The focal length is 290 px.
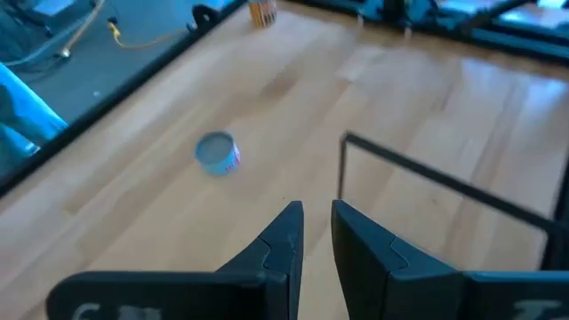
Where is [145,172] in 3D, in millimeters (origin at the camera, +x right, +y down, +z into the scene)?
(-236, 15, 478)

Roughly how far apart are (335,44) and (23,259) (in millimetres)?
651

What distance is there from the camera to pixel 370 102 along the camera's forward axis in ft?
1.647

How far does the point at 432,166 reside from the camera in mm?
416

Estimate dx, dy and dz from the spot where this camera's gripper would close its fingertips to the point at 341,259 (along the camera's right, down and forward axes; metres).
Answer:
(0.006, 0.010, -0.023)

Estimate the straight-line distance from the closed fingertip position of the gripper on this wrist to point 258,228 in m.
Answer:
0.301

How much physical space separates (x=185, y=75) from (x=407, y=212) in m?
0.507

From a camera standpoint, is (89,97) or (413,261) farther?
(89,97)

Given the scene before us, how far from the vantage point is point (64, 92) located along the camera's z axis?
209.7 cm

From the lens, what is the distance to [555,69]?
49.4 cm

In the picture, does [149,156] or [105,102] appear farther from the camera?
[105,102]

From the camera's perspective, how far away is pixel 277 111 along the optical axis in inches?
20.34

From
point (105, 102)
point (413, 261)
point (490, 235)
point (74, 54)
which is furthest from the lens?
point (74, 54)

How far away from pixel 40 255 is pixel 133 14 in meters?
2.865

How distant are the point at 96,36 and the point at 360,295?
10.371 ft

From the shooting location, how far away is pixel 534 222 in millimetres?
353

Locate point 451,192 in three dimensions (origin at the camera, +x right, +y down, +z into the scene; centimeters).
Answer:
(22.5, 4.1, 39.1)

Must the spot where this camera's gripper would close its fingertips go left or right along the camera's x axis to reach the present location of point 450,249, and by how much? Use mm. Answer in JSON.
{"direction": "right", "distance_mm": 190}

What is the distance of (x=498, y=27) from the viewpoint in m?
0.543

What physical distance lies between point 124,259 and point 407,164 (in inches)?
15.20

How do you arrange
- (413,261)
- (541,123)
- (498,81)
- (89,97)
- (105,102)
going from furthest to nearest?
1. (89,97)
2. (105,102)
3. (498,81)
4. (541,123)
5. (413,261)

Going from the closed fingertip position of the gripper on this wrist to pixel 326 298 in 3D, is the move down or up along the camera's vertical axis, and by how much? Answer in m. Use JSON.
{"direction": "down", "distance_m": 0.123}

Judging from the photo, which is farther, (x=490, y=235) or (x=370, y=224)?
(x=490, y=235)

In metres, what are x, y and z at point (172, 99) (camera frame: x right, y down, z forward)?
(-0.227, -0.127, 0.571)

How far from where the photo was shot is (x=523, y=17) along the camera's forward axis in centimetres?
56.1

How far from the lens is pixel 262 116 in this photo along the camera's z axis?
516 millimetres

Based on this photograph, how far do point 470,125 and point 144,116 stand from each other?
57.5 centimetres
